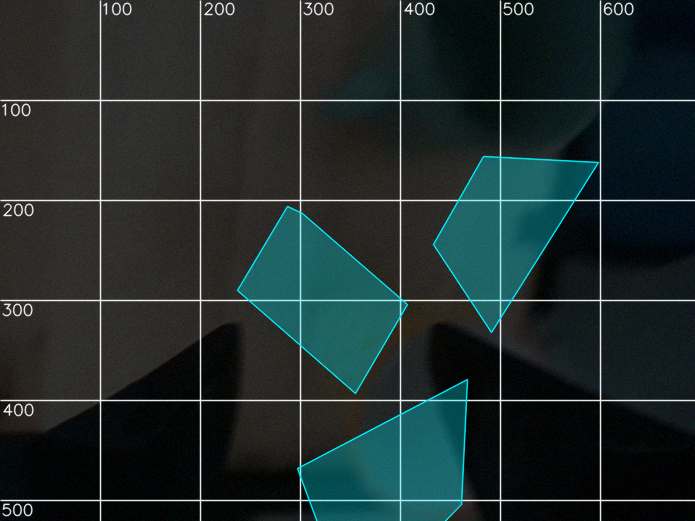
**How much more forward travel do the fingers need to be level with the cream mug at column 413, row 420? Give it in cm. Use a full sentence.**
The gripper's remaining advance to be level with the cream mug at column 413, row 420 is 6.0 centimetres.

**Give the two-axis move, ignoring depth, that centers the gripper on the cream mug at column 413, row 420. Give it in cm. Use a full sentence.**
For a straight-on approach to the cream mug at column 413, row 420, shift the end effector 3.6 centimetres right and 6.8 centimetres down.

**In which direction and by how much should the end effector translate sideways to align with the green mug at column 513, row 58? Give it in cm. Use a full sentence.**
For the fingers to line up with the green mug at column 513, row 58, the hand should shift 9.0 centimetres right.

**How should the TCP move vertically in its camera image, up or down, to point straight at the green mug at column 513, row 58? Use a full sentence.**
In image space, the end effector points at the green mug at column 513, row 58 after moving up.

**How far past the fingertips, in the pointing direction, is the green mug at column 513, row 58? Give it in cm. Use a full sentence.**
Depth-wise, along the approach, the green mug at column 513, row 58 lies in front of the fingers by 14.2 centimetres.

